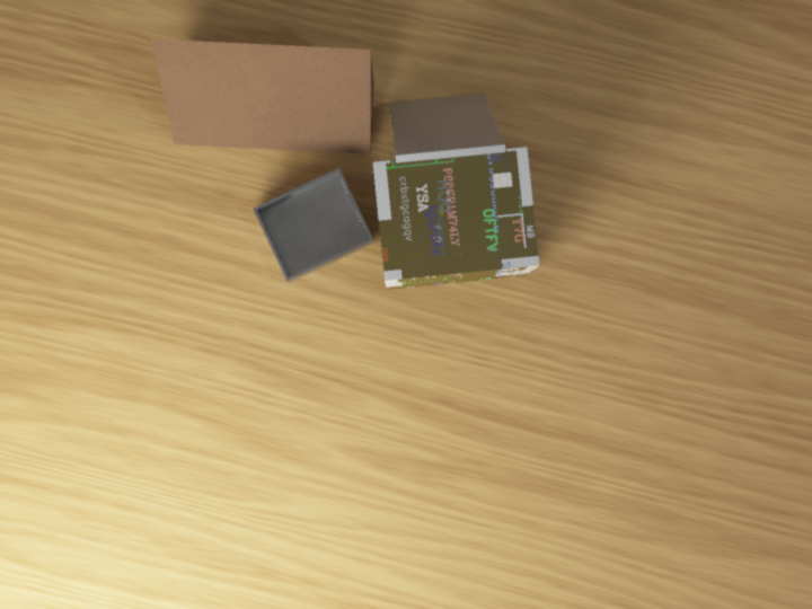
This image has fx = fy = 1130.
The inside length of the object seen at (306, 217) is 69 millimeters.
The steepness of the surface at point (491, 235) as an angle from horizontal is 0°.
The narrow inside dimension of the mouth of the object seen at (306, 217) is 57 millimeters.
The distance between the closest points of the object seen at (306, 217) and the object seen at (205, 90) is 15 millimeters.
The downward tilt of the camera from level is 87°.
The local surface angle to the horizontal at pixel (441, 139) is 61°.
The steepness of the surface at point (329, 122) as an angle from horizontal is 59°.
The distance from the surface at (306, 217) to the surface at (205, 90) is 123 millimeters.
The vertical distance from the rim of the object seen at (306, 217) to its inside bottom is 17 millimeters.
